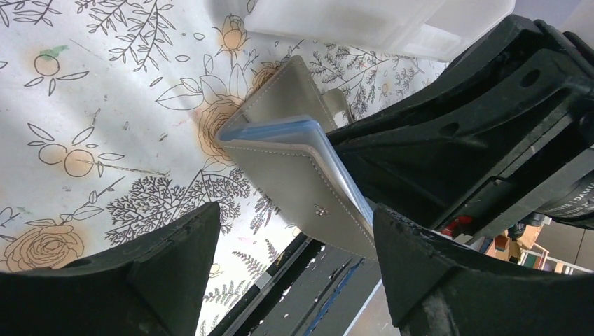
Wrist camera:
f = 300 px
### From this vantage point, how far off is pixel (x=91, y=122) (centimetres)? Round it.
14 cm

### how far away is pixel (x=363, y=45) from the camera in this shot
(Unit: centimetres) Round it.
21 cm

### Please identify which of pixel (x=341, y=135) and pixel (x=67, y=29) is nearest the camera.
Pixel (x=67, y=29)

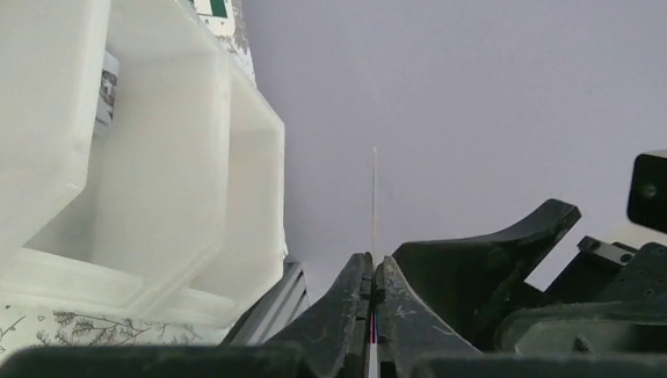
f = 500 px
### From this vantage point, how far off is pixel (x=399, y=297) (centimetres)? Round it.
10 cm

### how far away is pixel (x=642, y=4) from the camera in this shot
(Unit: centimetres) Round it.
54 cm

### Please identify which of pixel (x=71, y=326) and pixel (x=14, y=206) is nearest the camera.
Pixel (x=14, y=206)

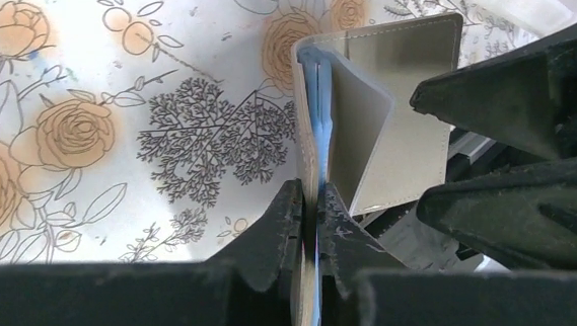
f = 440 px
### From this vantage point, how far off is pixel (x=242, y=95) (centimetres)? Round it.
20 cm

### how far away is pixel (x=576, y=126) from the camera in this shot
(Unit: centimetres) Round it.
18 cm

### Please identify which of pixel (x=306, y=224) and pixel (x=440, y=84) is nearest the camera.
Pixel (x=306, y=224)

